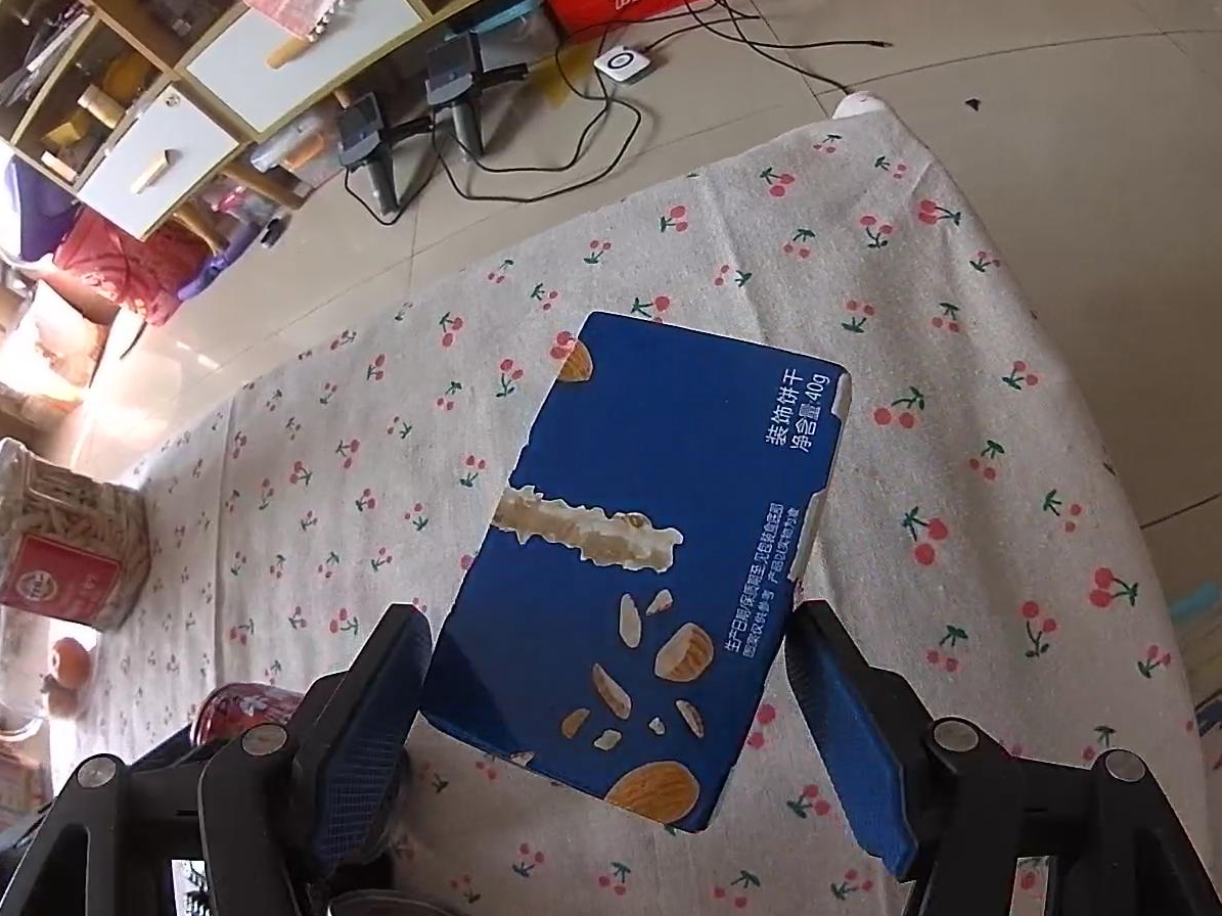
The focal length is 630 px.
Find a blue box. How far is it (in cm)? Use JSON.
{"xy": [608, 642], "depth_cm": 10.4}
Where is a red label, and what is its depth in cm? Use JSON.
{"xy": [86, 582], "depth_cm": 29.9}
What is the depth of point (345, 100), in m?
0.886
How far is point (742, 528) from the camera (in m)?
0.107
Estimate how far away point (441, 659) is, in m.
0.109
